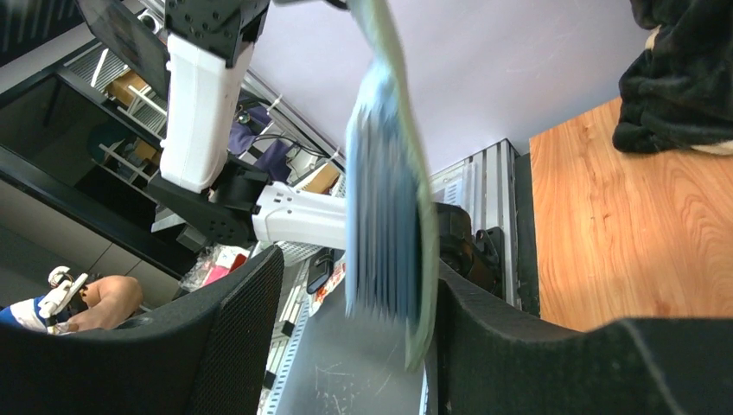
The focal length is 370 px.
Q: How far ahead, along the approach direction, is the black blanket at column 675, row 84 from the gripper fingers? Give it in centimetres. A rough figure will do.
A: 27 centimetres
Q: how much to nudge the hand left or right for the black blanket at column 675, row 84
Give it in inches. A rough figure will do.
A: Right 13 inches
